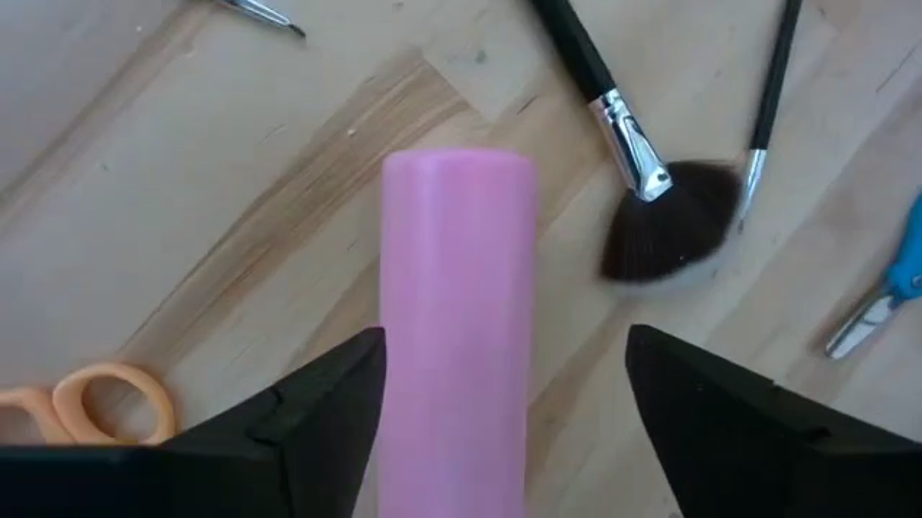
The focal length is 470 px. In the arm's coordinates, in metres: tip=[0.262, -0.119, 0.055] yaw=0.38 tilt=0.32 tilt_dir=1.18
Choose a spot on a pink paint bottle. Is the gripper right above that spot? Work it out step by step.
Pink paint bottle: at (458, 192)
Going straight down, the gripper lands at: (492, 330)
Gap right in the picture ≈ -0.008 m
Gap up in the picture ≈ 0.036 m
Picture right, in the arm's axes = (cos(yaw), sin(yaw)) = (cos(0.38), sin(0.38)) = (0.929, 0.371)
Picture up, in the arm's axes = (-sin(yaw), cos(yaw)) = (-0.371, 0.929)
Move = gap right × picture right + gap up × picture up = -0.008 × (0.929, 0.371) + 0.036 × (-0.371, 0.929) = (-0.021, 0.030) m
New position = tip + move = (0.262, -0.119) + (-0.021, 0.030) = (0.241, -0.089) m
Length of the move = √((-0.021)² + 0.030²) = 0.037 m
Lined up (within 0.02 m)? 0.037 ≥ 0.02, so no
